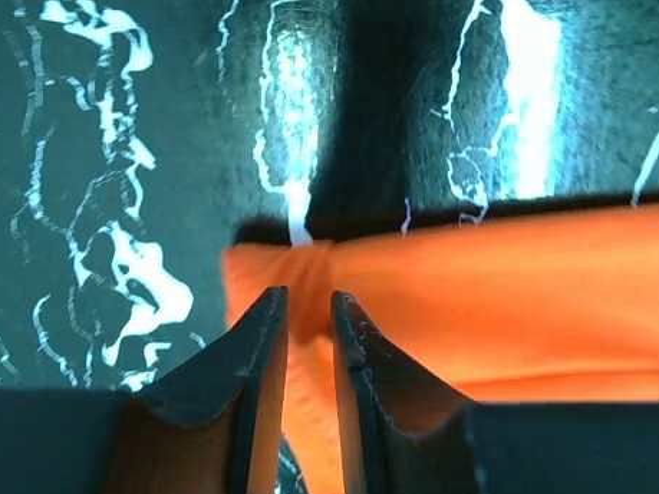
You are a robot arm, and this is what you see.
> What's the range from the camera to the point at x=376, y=28? Use cm. Reply in plain English.
The point at x=376, y=28 sits about 13.6 centimeters away.
> Camera-wise, the point at x=241, y=332 or the point at x=454, y=6, which is closer? Reply in plain English.
The point at x=241, y=332 is closest.
> Where along the depth axis is the point at x=141, y=267, counting from the camera? Use cm. Reply in plain English.
18.0 centimeters from the camera.
> In terms of distance from the camera, does the point at x=465, y=0 exceed the point at x=145, y=483? (yes/no)
Yes
